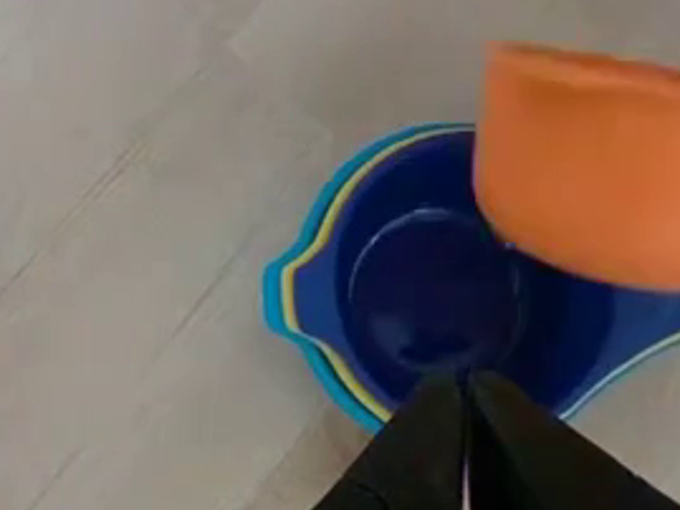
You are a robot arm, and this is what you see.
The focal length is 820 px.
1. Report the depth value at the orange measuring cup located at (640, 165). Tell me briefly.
Its depth is about 14.2 centimeters.
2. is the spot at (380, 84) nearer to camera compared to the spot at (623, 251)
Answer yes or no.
No
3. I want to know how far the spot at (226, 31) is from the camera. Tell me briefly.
The depth is 26.2 centimeters.
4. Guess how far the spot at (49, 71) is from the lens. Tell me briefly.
25.2 centimeters from the camera.
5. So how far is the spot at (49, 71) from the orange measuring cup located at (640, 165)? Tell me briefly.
Looks like 18.3 centimeters.
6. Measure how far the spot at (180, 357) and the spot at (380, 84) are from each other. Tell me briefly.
I'd say 10.7 centimeters.
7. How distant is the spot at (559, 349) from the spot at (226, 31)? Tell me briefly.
I'd say 14.3 centimeters.
